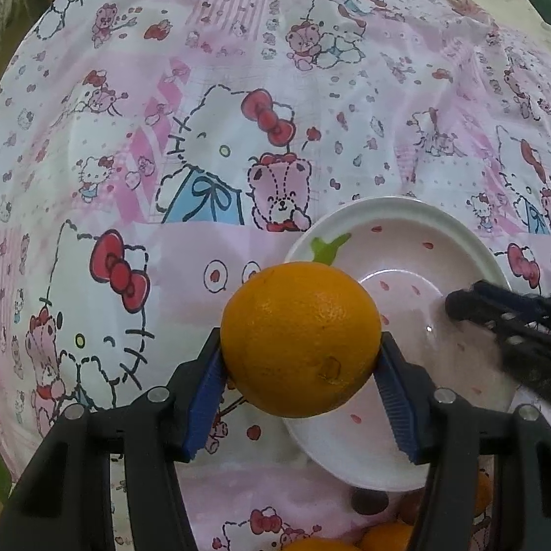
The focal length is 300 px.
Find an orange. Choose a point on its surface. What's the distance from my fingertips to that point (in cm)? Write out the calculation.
Where the fingertips would meet: pixel (300, 338), depth ≈ 13.1 cm
Orange: pixel (300, 331), depth ≈ 9.0 cm
Forward = object depth − fingertip depth = 9.0 − 13.1 = -4.1 cm
Right of the fingertips ≈ 0.0 cm
Down from the fingertips ≈ -1.3 cm
Straight-line distance = √(forward² + right² + down²) = √((-4.1)² + 0.0² + (-1.3)²) = 4.3 cm
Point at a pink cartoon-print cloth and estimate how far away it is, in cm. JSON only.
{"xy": [194, 103], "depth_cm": 20.9}
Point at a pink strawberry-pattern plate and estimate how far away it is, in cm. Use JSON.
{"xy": [403, 249], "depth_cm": 21.5}
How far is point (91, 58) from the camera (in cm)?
18.0
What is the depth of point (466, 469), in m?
0.046
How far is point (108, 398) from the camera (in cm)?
12.5
